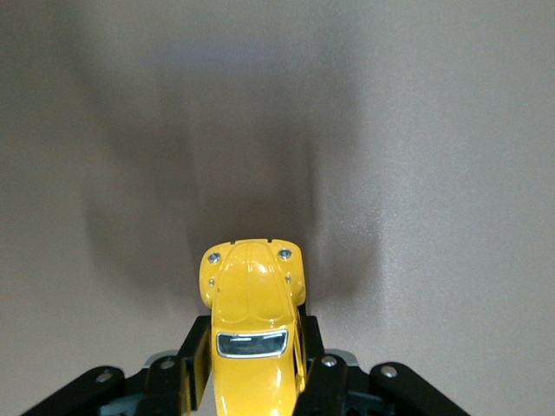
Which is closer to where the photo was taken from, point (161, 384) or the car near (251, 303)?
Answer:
Point (161, 384)
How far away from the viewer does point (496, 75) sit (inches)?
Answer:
5 in
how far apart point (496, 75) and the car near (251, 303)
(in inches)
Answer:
5 in
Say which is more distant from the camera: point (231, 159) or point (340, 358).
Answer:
Point (231, 159)
